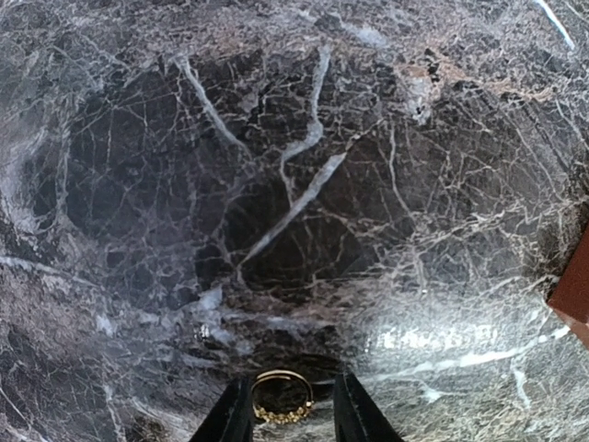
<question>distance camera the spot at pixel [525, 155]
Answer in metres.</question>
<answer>About 0.089m from the camera.</answer>
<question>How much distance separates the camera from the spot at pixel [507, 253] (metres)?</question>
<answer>Depth: 0.093m.</answer>
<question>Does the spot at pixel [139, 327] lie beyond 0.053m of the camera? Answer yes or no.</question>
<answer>Yes.</answer>
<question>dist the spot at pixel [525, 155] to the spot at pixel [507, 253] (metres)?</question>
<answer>It comes to 0.036m.</answer>
